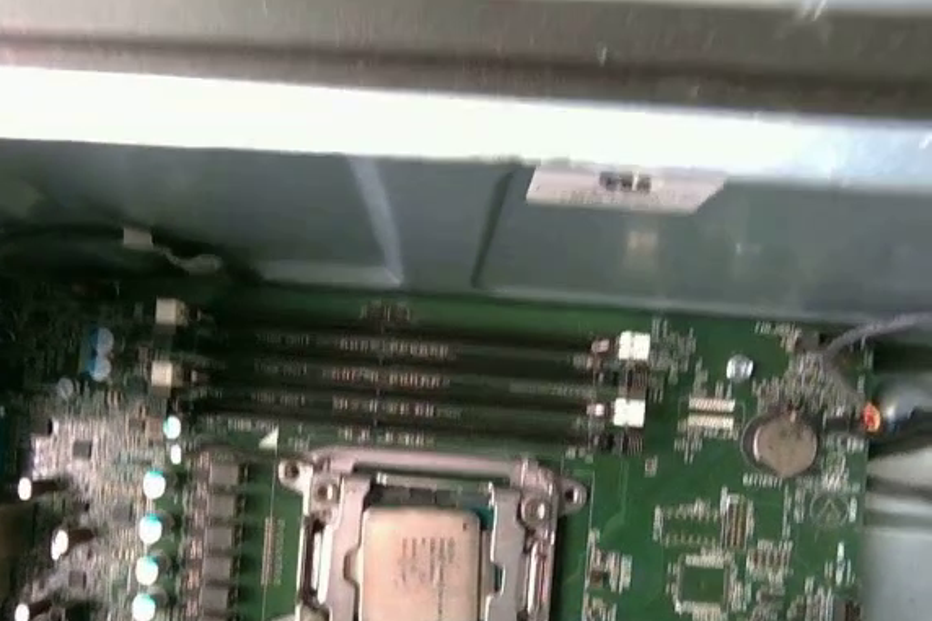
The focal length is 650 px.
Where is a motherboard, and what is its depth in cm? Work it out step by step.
Location: (271, 480)
Opposite edges: (32, 521), (858, 539)
Apparent span = sqrt((858 - 32)^2 + (539 - 521)^2) = 826 px
Actual span: about 28.1 cm
Depth = focal length * actual span / apparent span = 650 * 28.1 / 826 = 22.1 cm
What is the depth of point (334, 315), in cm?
22.0
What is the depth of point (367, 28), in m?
0.070
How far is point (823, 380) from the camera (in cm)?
21.3
